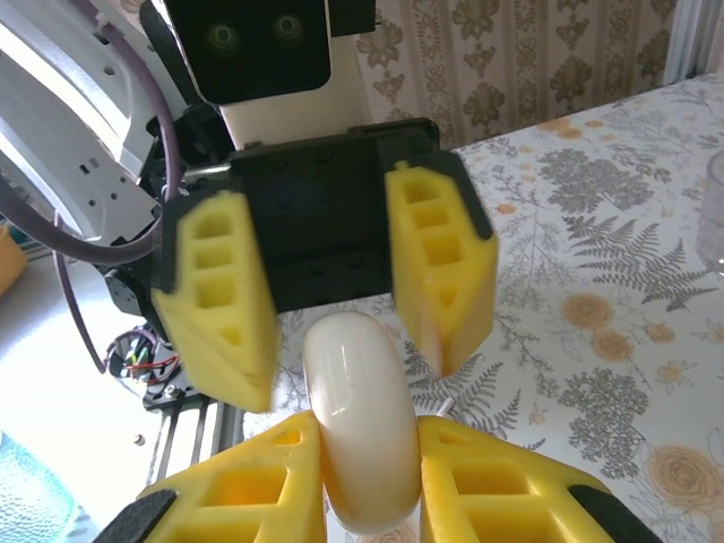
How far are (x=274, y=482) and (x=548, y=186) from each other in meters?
0.540

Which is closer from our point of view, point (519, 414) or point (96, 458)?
point (519, 414)

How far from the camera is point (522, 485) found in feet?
0.220

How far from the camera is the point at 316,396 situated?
3.39 inches

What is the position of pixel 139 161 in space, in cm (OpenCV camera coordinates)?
(-14.3, -7.0, 27.8)

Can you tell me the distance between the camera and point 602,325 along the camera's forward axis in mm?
373

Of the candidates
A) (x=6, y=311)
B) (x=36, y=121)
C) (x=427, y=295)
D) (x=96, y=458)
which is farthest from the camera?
(x=6, y=311)

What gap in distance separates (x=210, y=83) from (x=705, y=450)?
353mm

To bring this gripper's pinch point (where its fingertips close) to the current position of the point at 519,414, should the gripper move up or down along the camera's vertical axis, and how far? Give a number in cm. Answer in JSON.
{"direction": "down", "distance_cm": 7.3}

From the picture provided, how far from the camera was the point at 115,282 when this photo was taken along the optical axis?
1.323 ft

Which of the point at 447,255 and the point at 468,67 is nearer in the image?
the point at 447,255

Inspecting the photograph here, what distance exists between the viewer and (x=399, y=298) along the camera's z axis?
0.455ft

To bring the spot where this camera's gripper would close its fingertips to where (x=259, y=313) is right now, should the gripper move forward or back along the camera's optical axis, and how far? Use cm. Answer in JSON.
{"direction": "forward", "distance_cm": 1.9}

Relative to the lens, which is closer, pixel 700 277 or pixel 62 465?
pixel 700 277

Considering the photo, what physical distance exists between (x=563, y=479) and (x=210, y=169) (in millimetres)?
137

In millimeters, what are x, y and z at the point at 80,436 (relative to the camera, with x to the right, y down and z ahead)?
(-282, 164, 433)

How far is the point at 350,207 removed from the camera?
15.9 centimetres

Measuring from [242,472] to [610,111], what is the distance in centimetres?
72.3

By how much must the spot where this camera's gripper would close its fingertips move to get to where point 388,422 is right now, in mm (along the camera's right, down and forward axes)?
(3, -8, -13)

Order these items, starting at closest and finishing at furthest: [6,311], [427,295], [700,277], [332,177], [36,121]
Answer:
1. [427,295]
2. [332,177]
3. [36,121]
4. [700,277]
5. [6,311]

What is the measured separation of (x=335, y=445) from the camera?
0.261ft

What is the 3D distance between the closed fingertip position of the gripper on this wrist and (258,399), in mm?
28

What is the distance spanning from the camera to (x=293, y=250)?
6.38 inches

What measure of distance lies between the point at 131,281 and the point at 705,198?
0.502 metres

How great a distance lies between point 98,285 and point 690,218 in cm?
74.5

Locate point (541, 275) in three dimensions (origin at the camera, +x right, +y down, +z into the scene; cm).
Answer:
(17.3, 0.4, 43.3)

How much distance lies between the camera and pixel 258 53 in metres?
0.126
